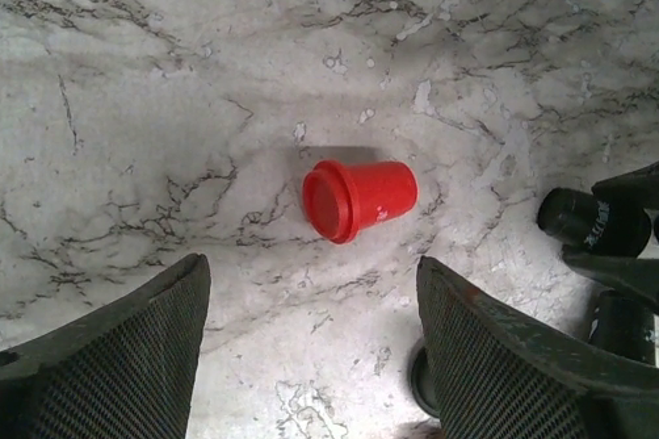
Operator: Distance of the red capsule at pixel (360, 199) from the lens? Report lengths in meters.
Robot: 0.209 m
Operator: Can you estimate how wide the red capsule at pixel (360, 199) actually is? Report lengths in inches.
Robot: 1.1 in
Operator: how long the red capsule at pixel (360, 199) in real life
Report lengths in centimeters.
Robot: 5.0 cm
